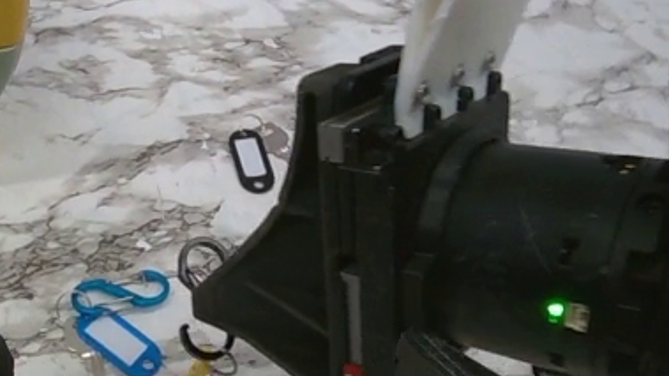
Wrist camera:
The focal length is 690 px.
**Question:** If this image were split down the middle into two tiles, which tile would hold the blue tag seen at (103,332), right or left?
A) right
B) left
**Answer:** B)

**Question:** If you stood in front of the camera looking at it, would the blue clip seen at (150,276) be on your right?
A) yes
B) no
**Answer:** A)

